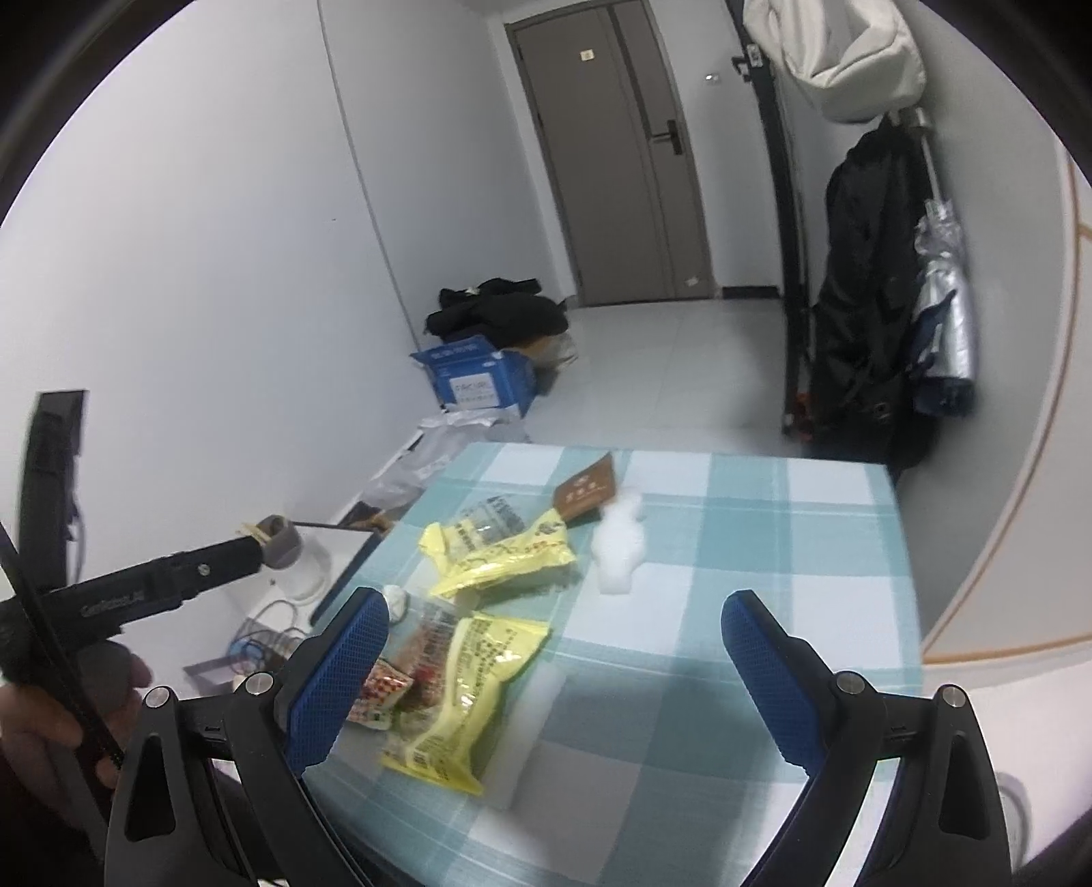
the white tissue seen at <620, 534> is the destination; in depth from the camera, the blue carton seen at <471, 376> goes closer
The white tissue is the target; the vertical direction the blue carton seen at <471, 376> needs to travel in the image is down.
